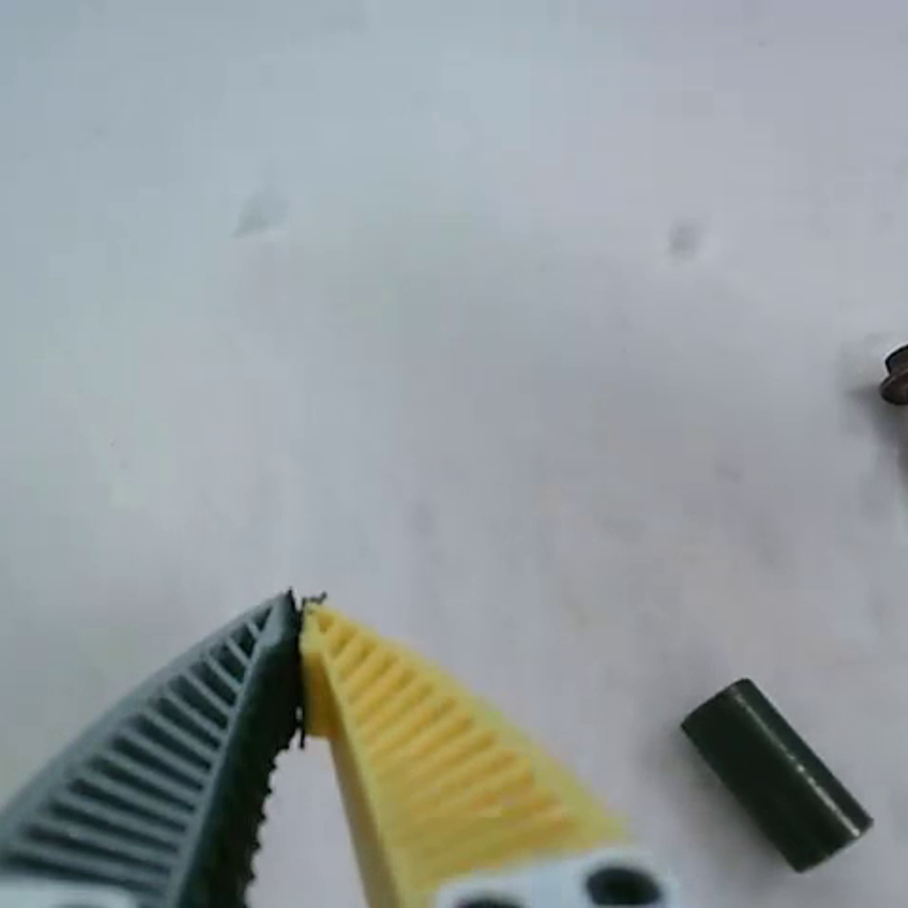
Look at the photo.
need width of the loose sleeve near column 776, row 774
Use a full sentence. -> A gripper closing on the loose sleeve near column 776, row 774 needs an opening of about 0.017 m.
